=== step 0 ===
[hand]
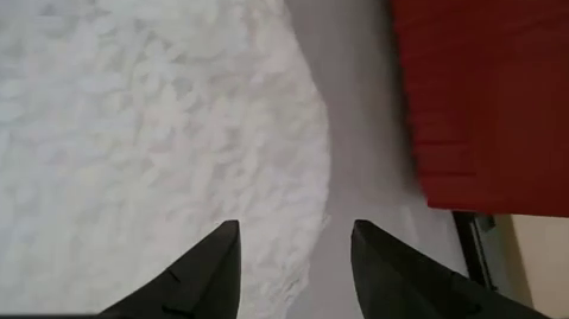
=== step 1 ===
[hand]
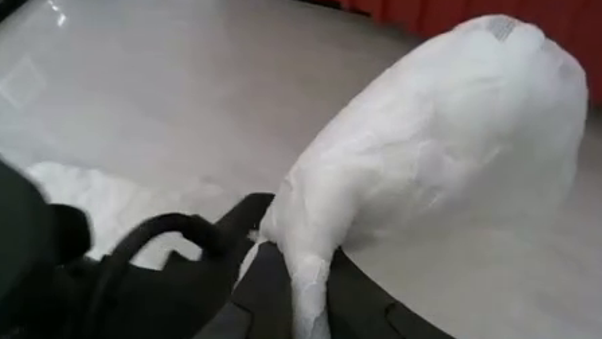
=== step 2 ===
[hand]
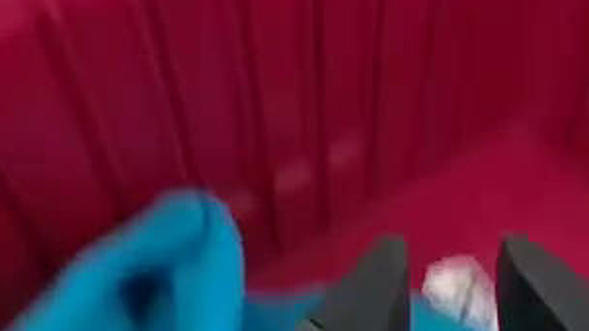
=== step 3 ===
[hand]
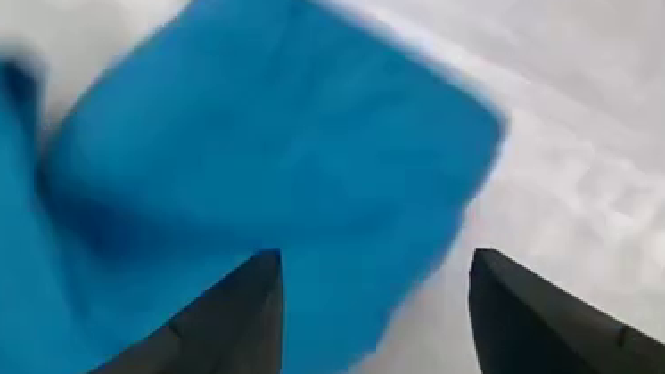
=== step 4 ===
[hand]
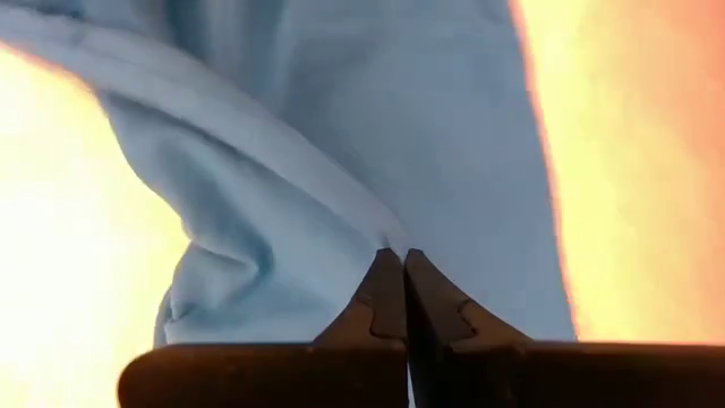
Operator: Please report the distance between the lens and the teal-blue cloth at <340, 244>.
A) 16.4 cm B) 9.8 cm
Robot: A
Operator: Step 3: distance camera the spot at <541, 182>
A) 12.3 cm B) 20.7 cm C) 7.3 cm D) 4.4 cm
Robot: B
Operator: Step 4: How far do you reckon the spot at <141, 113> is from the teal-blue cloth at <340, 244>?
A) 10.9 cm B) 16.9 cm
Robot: A
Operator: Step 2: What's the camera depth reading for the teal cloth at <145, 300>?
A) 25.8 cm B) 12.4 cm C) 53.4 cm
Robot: A
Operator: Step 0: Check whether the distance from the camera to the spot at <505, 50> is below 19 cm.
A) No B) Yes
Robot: A
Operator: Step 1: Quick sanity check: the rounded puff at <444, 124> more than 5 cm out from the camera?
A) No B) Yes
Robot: B
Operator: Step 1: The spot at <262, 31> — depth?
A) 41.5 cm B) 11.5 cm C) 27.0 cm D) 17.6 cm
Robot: A
